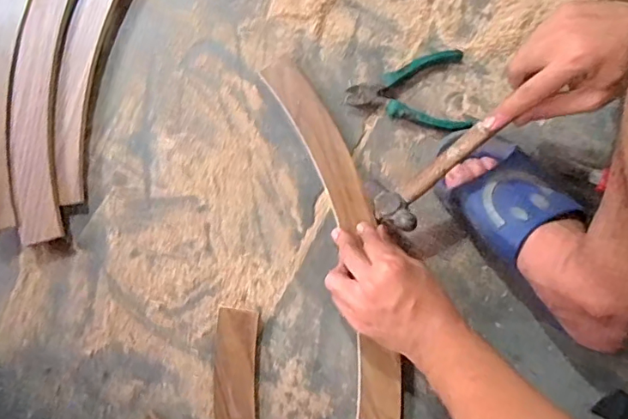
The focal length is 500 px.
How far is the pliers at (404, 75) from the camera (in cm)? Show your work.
Edges: (346, 90), (475, 119)
Real span across the line of sight: about 16.2 cm
Span in pixels = sqrt((475 - 346)^2 + (119 - 90)^2) = 132 px
Depth = focal length * real span / span in pixels = 500 * 16.2 / 132 = 61.4 cm
